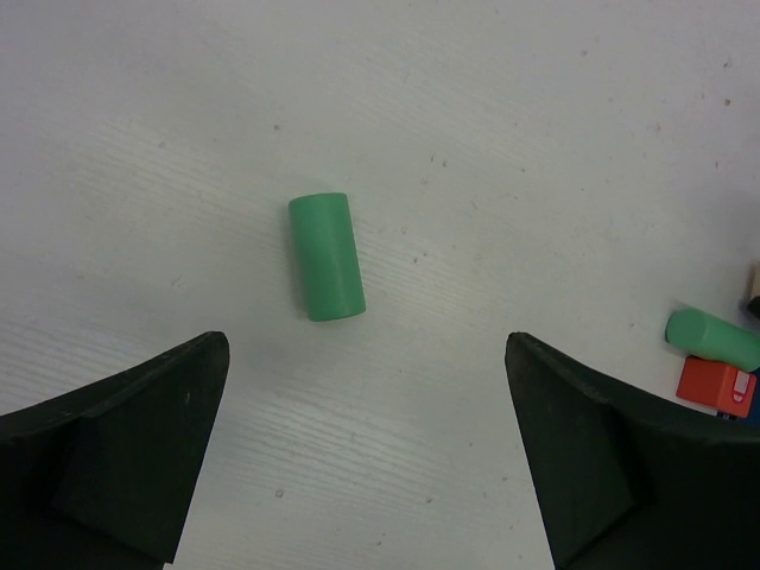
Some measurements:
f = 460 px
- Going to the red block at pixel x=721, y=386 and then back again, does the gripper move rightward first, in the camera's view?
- Yes
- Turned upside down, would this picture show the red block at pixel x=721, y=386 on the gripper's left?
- Yes
